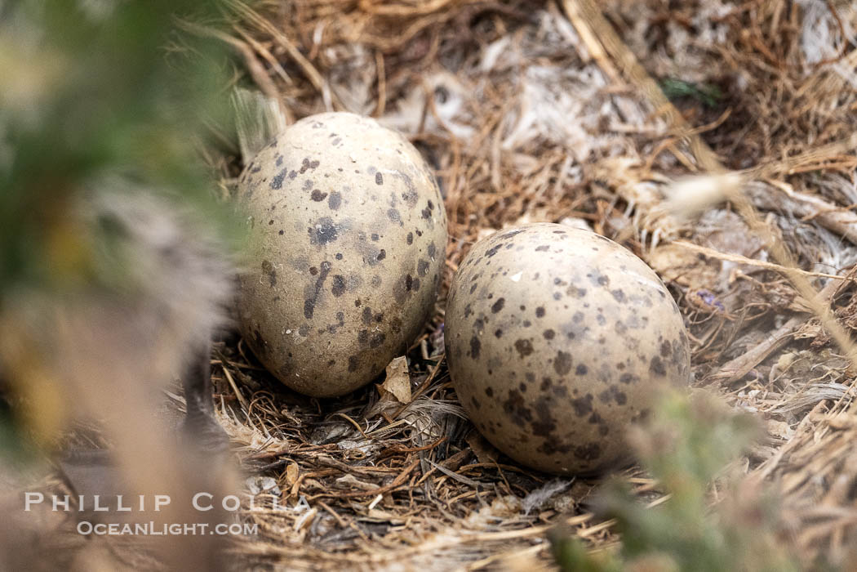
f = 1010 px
| longest side of the speckled egg seen at x=339, y=252 | 68 millimetres |
| distance camera to the speckled egg seen at x=339, y=252 | 240 millimetres |
| width (the speckled egg seen at x=339, y=252) | 46 millimetres |
